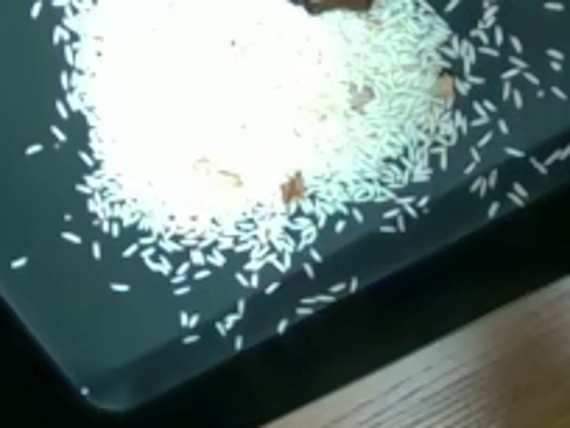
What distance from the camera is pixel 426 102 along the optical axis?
0.298 m

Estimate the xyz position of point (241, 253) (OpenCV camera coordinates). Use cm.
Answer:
(-1.5, 1.4, 33.0)

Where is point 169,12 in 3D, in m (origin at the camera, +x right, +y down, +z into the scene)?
(-0.038, -0.066, 0.297)

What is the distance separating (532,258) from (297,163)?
0.085 m

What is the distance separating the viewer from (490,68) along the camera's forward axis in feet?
0.956

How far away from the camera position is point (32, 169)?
0.326 meters

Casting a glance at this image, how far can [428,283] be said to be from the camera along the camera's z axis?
318mm

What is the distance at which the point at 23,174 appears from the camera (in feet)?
1.075

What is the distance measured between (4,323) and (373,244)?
14.2 centimetres

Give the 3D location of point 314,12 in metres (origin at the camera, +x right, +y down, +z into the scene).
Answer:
(0.010, -0.065, 0.289)

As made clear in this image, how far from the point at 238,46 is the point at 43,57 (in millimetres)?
67

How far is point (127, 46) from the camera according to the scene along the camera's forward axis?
303 millimetres

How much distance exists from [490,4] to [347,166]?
0.072 metres

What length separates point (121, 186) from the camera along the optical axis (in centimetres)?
32.4

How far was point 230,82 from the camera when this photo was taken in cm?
30.3

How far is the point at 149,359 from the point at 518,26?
18.4cm

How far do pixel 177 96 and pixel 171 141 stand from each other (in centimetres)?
1.6

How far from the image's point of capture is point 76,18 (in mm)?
301
